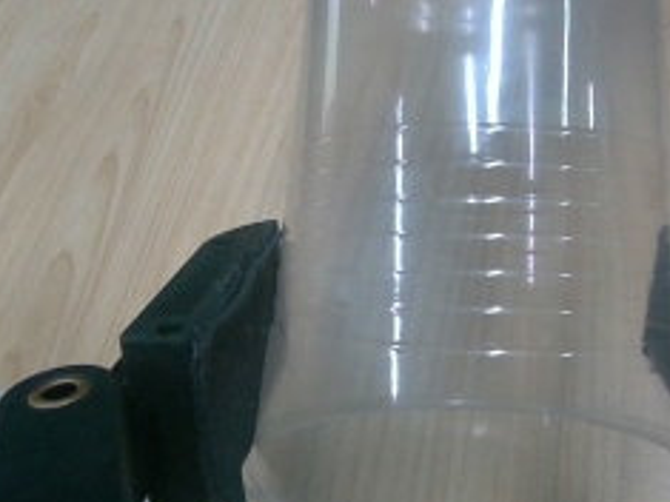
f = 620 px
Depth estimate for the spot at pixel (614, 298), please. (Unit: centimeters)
7.9
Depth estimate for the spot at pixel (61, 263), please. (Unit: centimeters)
26.0
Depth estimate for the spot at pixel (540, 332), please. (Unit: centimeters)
7.9
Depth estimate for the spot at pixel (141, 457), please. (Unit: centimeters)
7.3
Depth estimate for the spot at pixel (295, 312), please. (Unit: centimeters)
9.3
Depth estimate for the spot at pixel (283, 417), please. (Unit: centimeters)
8.9
